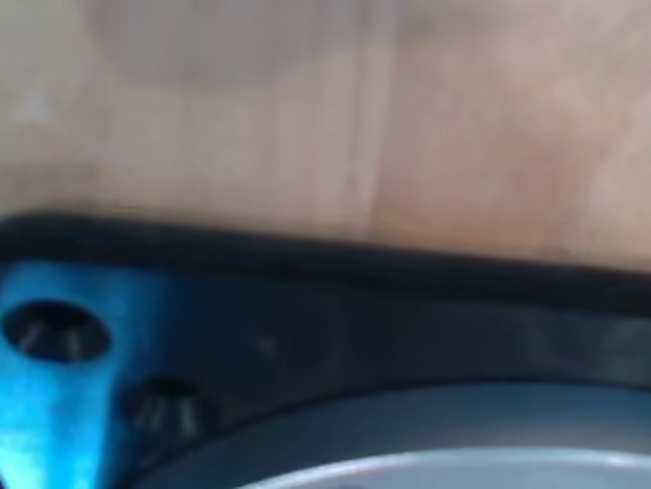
Q1. dist the surface at (438, 257) to the surface at (602, 179)? (in centimeters) Answer in JSON.
A1. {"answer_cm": 2.1}

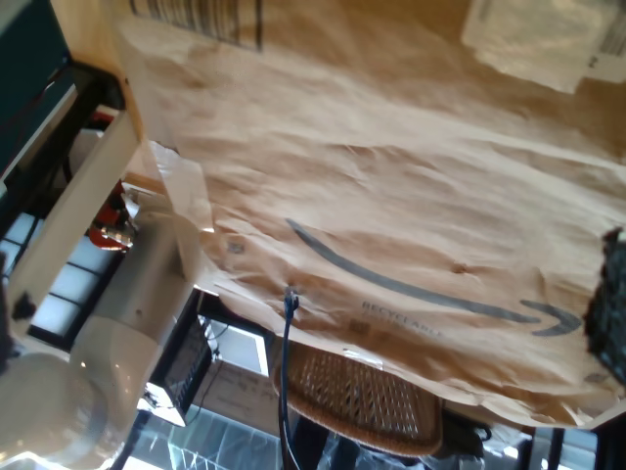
Q2. dist the surface at (195, 217) to the surface at (273, 70)? (in centimeters) Answer in JSON.
A2. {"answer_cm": 29.5}

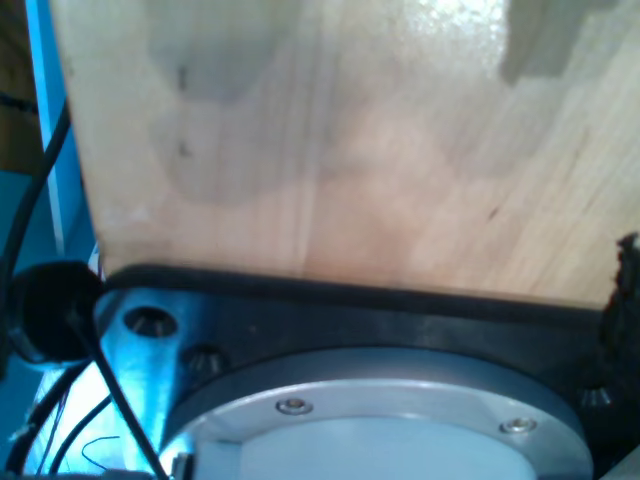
Q3. dist the surface at (509, 402) to the surface at (17, 34)? (in centimeters) Answer in JSON.
A3. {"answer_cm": 111.1}

